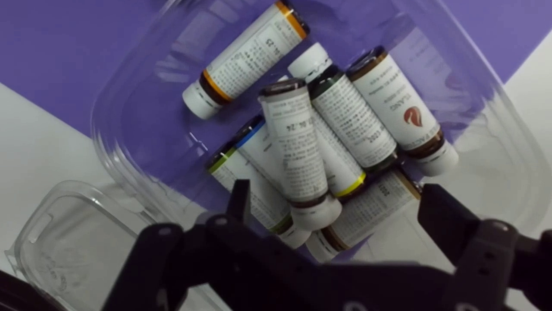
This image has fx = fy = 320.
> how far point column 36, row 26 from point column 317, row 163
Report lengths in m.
Approximately 0.190 meters.
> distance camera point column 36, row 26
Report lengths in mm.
Approximately 193 millimeters.
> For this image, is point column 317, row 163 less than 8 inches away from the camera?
Yes.
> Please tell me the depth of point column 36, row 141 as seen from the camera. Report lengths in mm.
Approximately 218 millimeters.
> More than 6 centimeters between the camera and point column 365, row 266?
Yes.
